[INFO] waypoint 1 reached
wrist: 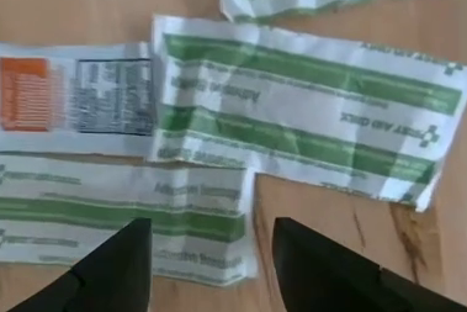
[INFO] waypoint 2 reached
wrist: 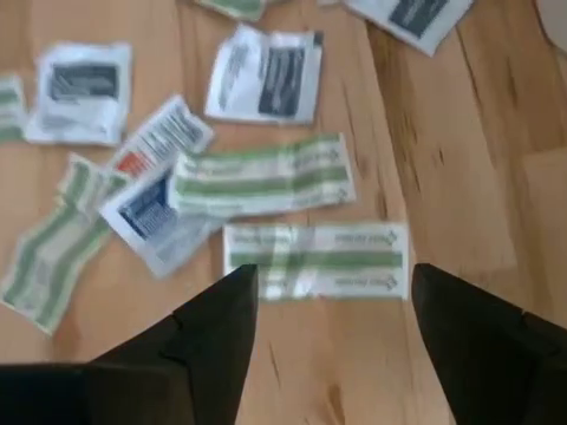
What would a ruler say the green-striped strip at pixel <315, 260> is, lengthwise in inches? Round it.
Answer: 3 inches
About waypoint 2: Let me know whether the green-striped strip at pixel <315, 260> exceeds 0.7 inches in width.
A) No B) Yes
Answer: B
